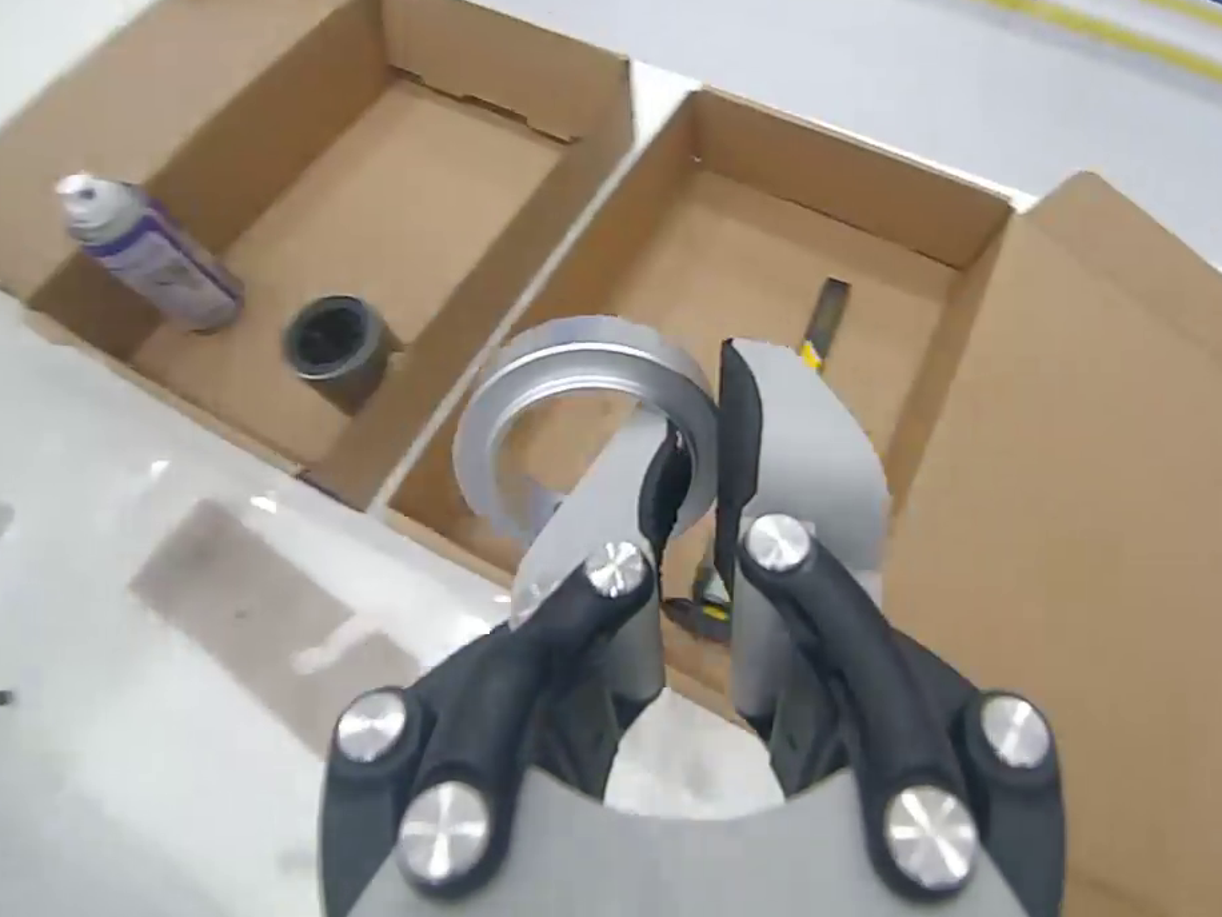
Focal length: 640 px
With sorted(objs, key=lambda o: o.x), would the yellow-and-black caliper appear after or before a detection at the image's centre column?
after
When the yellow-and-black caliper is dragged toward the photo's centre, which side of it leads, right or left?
left
